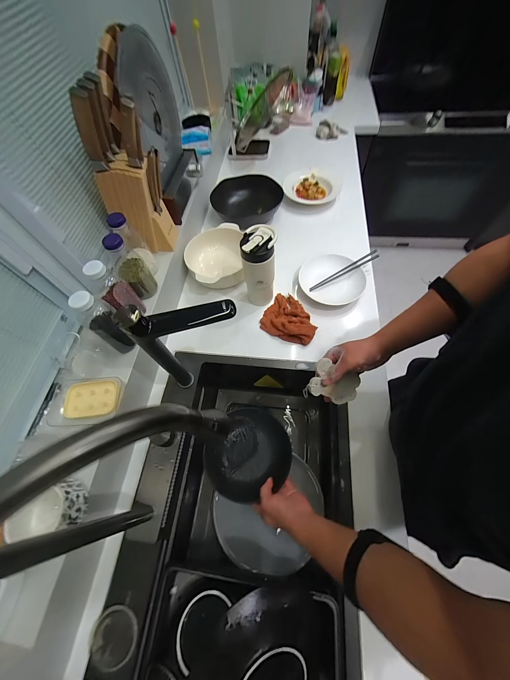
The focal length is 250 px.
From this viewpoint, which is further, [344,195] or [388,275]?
[388,275]

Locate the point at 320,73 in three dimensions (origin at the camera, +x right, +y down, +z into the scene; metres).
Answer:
(0.315, -1.283, 1.206)

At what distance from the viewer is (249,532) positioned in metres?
0.664

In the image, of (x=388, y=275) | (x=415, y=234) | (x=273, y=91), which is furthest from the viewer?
(x=388, y=275)

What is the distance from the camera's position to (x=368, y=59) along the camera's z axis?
1.434 metres

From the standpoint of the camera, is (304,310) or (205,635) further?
(304,310)

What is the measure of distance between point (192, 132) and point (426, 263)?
1.859m

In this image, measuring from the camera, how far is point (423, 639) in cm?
25.3

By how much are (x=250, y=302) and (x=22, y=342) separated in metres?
0.532

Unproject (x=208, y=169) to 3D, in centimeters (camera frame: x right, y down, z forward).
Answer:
(-21.7, -79.1, 115.9)

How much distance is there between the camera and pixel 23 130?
456 millimetres

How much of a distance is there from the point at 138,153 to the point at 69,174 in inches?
6.81

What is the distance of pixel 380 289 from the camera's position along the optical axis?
2.090 m

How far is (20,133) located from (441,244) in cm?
227.3

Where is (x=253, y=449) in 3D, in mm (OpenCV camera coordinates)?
(-3, 258, 590)

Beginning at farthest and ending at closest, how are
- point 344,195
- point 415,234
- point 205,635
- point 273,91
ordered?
1. point 415,234
2. point 273,91
3. point 344,195
4. point 205,635

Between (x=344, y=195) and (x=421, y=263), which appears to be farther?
(x=421, y=263)

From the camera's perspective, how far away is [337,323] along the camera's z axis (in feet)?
2.364

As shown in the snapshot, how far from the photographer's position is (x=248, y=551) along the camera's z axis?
0.623m

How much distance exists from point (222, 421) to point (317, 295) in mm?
452

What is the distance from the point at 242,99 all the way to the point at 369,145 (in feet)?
2.173

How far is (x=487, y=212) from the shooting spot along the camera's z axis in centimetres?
157.5

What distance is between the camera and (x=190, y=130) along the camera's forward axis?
0.931 meters
